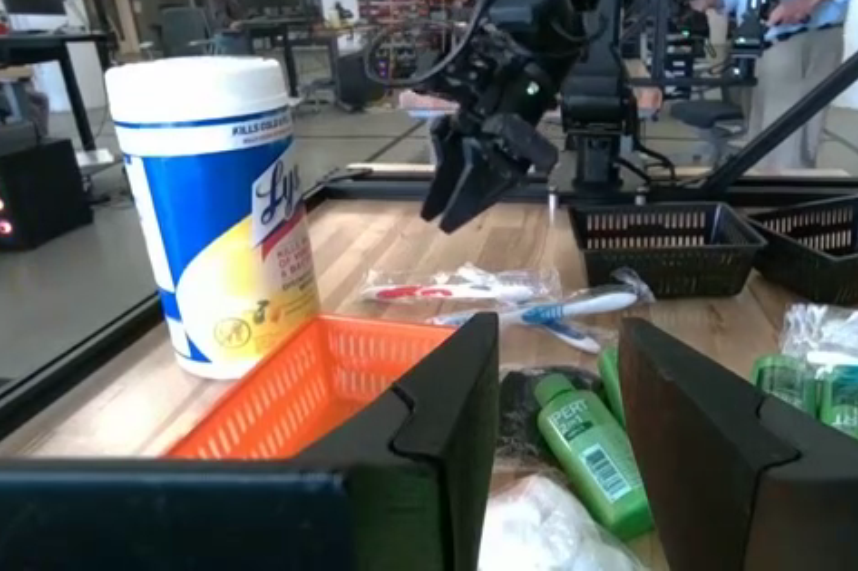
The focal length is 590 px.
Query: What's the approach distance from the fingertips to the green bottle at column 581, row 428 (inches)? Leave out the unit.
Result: 6.6
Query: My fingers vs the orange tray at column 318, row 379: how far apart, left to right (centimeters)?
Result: 13.1 left
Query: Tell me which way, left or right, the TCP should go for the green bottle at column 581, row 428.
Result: right
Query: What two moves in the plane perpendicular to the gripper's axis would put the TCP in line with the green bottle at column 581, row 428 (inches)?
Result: 1.2 right / 5.6 down
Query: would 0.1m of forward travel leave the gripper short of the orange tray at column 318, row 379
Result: yes
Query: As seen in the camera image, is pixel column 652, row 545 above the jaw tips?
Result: no
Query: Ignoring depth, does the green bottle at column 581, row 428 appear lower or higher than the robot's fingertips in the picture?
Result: lower
